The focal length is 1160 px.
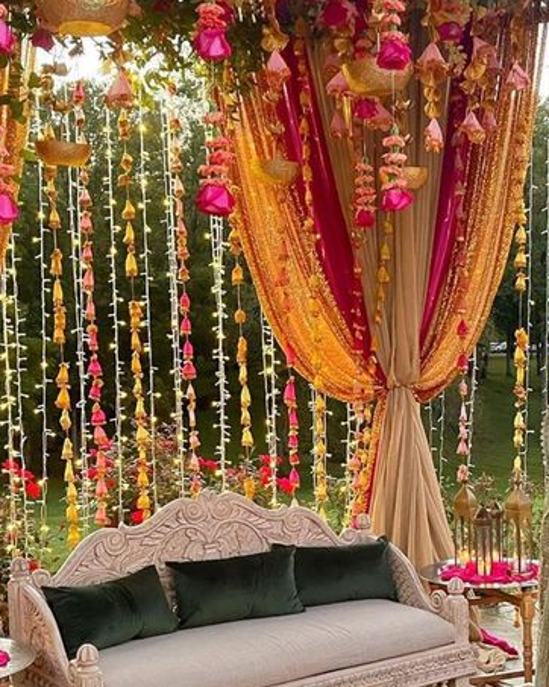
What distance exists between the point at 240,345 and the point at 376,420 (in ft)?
2.35

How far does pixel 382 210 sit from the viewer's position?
490cm

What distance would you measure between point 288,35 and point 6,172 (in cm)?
176

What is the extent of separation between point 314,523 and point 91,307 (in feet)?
3.97

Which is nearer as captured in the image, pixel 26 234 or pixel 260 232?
pixel 260 232

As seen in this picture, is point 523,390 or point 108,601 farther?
point 523,390

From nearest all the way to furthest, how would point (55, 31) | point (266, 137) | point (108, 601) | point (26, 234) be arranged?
point (55, 31)
point (108, 601)
point (266, 137)
point (26, 234)

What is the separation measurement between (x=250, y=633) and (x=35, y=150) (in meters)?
1.77

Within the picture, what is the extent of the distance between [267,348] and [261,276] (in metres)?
0.43

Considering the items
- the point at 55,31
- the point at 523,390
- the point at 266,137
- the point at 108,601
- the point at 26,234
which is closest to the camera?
the point at 55,31

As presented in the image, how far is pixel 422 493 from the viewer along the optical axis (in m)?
4.98

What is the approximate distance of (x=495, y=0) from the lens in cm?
430

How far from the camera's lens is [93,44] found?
13.9 feet

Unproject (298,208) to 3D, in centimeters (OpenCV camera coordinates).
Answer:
(10, -54, 474)

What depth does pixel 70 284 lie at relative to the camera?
21.9 feet

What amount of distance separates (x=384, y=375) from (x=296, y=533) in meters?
0.83

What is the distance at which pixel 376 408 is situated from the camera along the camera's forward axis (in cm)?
502

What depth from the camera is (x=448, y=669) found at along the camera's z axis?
4.19 m

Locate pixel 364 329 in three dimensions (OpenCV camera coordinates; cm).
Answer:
(38, -6, 489)

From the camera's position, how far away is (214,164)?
333cm

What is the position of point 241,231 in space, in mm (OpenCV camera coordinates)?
(-127, -443, 4703)

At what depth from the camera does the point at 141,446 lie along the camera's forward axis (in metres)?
4.71

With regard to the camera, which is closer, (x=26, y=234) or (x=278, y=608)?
(x=278, y=608)
